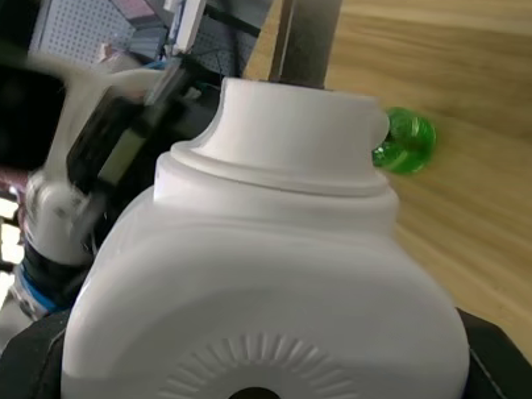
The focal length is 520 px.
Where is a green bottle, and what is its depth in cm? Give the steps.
Position in the image: (404, 152)
Endpoints: (395, 173), (416, 115)
Size in pixels = sqrt((416 - 395)^2 + (173 - 115)^2) = 62 px
Actual size: about 4.0 cm
Depth = focal length * actual size / size in pixels = 520 * 4.0 / 62 = 33.5 cm
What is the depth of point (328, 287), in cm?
6.6
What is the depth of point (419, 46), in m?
0.38
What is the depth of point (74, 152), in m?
0.18
